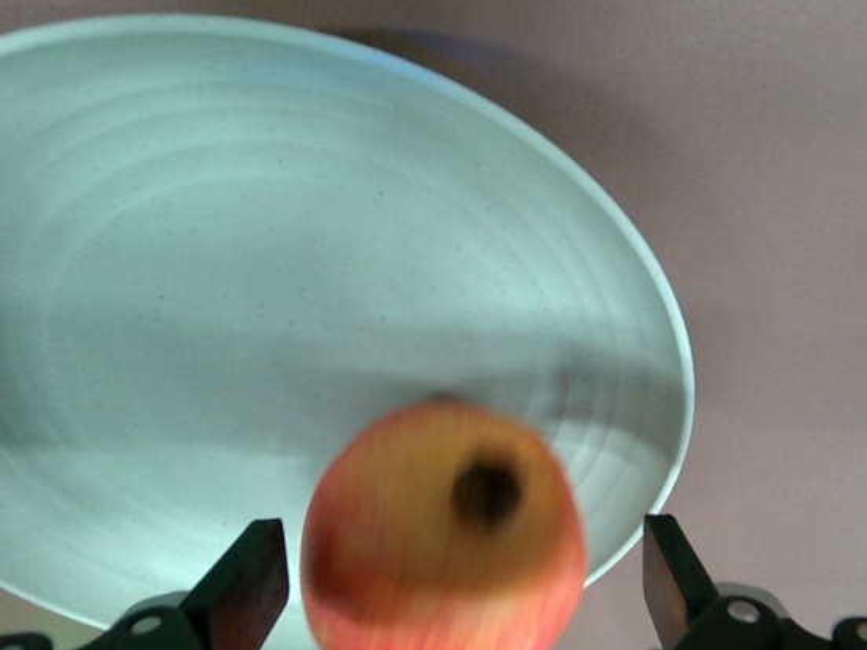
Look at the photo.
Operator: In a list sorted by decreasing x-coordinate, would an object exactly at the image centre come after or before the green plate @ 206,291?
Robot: before
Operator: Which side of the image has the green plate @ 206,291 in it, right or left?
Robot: left
